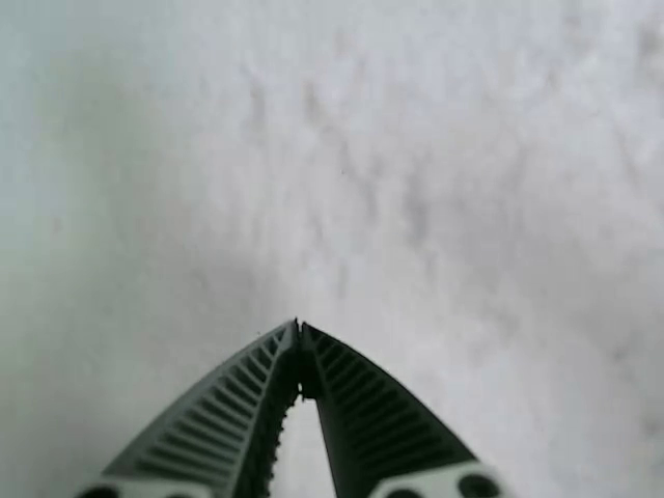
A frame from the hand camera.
Depth to pixel (514, 240), please. Answer in m.
Roughly 0.159 meters

Find the depth of pixel (467, 283). Answer in m.
Roughly 0.161 meters

Depth reading at pixel (417, 30) in m?
Roughly 0.169 meters

Give me the range from the camera to pixel (471, 432). Answer in m.
Roughly 0.158 meters

How much distance lies between pixel (467, 283) and pixel (514, 240), point to point in m?
Roughly 0.021 meters

Find the depth of pixel (26, 454). Answer in m.
Roughly 0.186 meters

If I drew a straight line from pixel (131, 312) to pixel (471, 432), how long would it be in m?
Roughly 0.132 meters

Give the depth of pixel (131, 312) relative to the camera. Answer in m.
Roughly 0.182 meters

